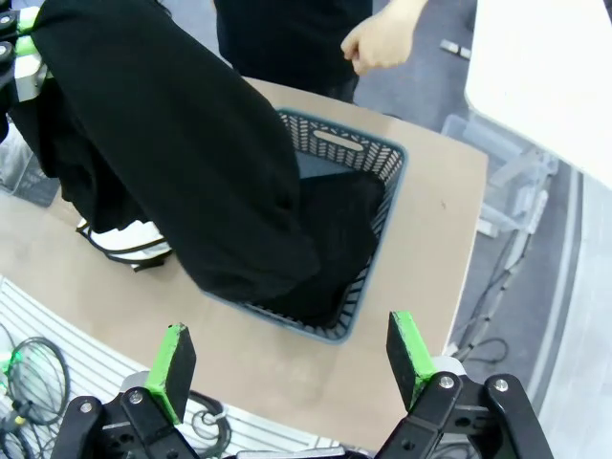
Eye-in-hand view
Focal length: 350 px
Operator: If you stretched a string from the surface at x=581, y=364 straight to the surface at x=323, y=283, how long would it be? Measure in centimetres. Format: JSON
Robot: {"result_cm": 142.9}
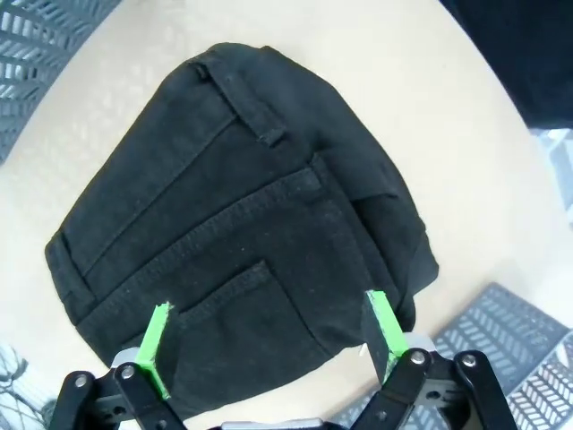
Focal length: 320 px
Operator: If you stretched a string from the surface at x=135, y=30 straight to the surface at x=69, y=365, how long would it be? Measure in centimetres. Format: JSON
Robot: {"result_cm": 35.7}
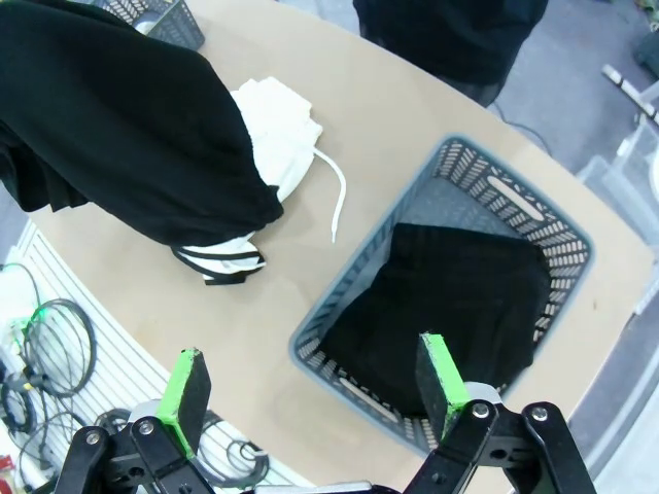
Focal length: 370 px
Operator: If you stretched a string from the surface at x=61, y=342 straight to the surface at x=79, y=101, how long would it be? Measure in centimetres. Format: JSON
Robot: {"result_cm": 79.6}
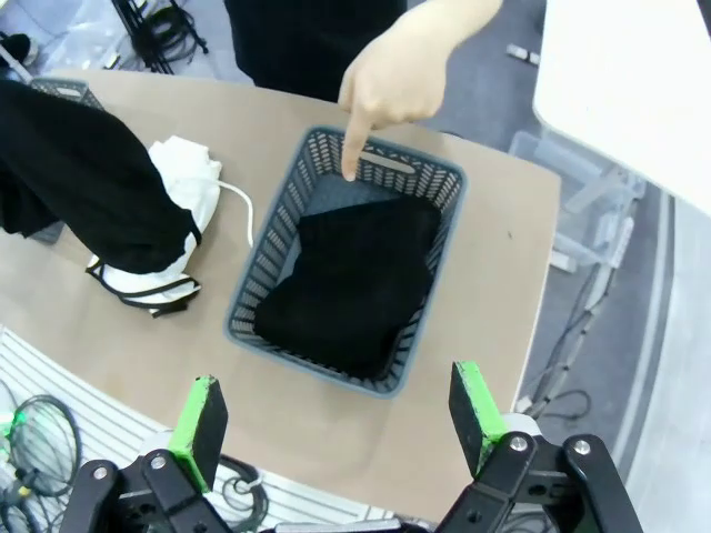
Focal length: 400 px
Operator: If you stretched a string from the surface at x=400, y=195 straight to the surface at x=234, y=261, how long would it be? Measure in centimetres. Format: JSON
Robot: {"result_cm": 27.3}
